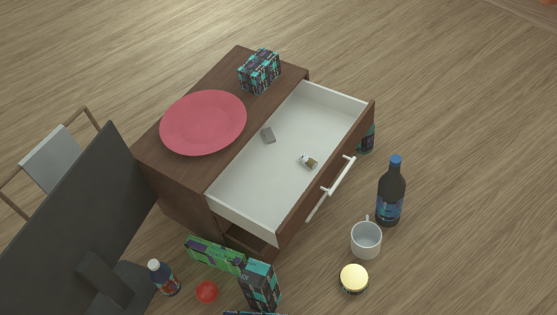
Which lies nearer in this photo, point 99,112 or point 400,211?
point 400,211

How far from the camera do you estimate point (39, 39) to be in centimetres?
223.3

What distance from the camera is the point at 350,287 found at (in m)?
1.24

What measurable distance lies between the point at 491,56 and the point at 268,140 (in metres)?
1.05

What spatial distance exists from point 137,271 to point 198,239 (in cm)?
22.7

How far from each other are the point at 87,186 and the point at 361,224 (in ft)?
2.50

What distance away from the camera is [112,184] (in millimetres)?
1157

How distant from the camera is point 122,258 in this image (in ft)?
4.65

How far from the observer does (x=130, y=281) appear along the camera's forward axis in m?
1.35

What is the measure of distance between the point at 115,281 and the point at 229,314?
32.6 cm

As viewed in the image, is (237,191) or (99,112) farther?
(99,112)

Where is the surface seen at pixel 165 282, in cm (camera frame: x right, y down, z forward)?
(-31.5, 35.0, 124.6)

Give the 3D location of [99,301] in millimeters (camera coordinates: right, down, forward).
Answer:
(-532, 429, 1326)

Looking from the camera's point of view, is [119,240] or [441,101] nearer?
[119,240]

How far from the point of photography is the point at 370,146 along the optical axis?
1.53 m

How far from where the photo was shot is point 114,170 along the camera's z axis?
3.780ft

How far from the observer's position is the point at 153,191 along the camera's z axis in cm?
134.1
